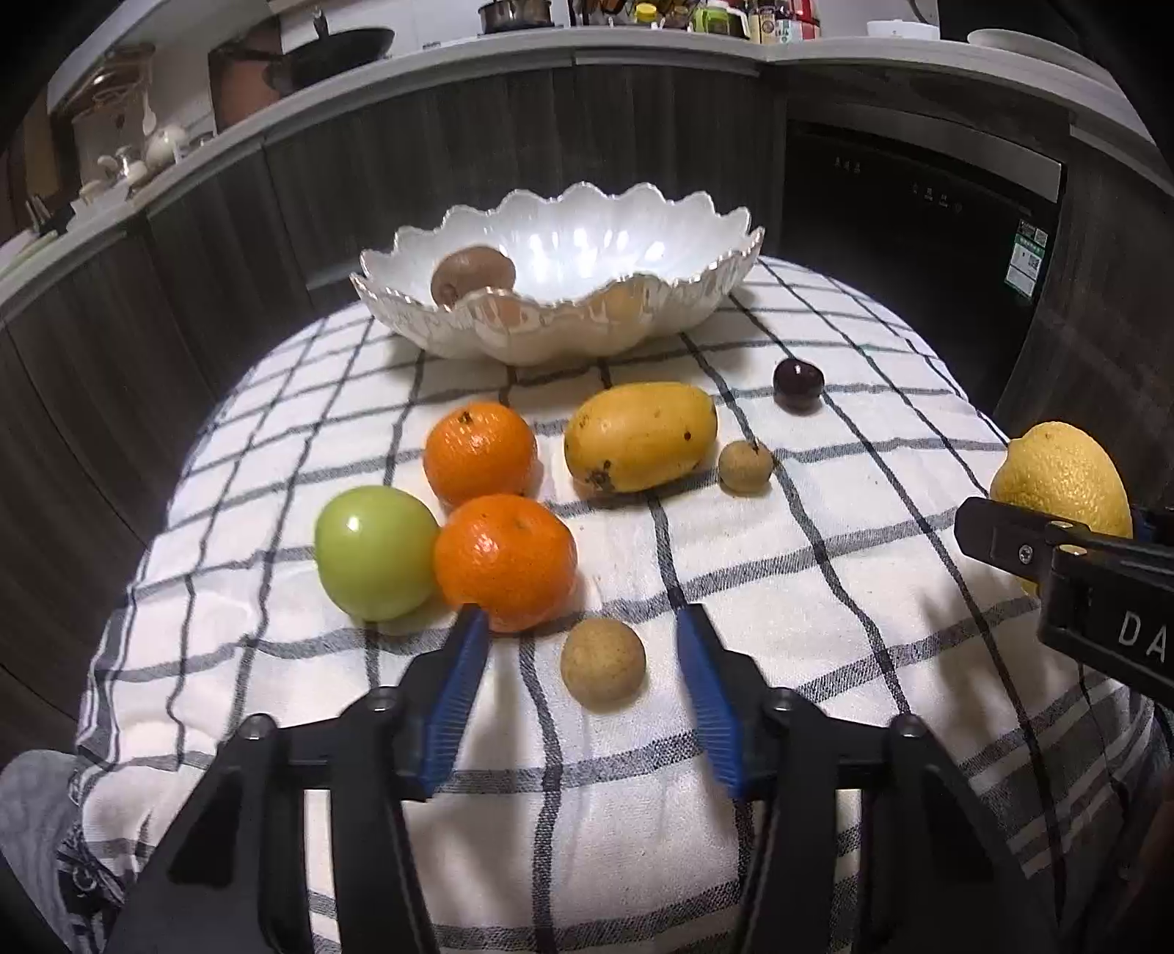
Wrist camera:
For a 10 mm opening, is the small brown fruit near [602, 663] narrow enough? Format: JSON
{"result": false}
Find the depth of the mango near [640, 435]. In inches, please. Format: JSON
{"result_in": 6.7}
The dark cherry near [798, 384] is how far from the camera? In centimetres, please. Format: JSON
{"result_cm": 21.1}
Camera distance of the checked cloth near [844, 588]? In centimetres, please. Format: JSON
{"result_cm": 14.8}
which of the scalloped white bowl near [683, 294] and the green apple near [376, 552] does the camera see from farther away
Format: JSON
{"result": "scalloped white bowl"}
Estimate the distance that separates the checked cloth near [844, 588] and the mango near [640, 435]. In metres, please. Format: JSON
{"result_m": 0.099}
